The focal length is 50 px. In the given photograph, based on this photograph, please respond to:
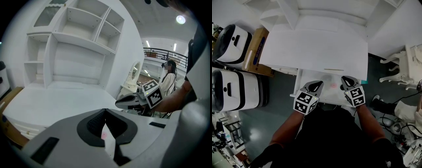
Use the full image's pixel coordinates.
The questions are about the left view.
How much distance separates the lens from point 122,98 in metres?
0.23

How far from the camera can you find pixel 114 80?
3.552 feet

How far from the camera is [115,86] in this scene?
47.22 inches

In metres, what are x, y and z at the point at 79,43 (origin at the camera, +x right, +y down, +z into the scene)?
(-0.284, -0.459, 0.420)

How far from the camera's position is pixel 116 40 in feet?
1.72

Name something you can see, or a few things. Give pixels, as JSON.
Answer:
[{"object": "person", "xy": [169, 79]}]

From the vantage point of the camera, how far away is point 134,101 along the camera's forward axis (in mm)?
173

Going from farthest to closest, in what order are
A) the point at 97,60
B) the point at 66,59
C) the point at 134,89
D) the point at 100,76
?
the point at 134,89
the point at 100,76
the point at 97,60
the point at 66,59

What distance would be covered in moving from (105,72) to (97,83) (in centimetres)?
25.1

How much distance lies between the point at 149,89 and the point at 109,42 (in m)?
0.83

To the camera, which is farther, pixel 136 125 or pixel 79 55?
pixel 79 55

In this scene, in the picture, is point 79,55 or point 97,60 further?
point 97,60

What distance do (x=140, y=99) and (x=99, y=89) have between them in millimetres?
560

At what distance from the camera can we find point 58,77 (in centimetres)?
50.9

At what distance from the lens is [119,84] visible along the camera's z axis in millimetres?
1256

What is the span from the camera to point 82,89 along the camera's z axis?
0.55 m

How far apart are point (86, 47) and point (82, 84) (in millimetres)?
504

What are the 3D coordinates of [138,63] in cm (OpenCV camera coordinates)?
(108.7, -67.9, 136.4)
